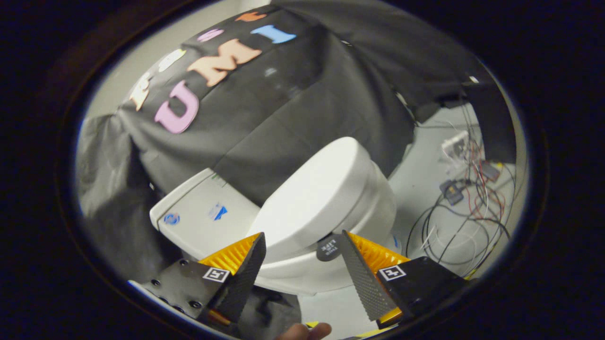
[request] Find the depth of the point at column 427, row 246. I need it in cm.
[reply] 34 centimeters.
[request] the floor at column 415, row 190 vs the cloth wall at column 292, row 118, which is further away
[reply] The cloth wall.
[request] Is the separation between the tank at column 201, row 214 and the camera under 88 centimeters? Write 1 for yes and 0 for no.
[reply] 1
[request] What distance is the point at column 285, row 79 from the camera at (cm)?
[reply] 64 centimeters.
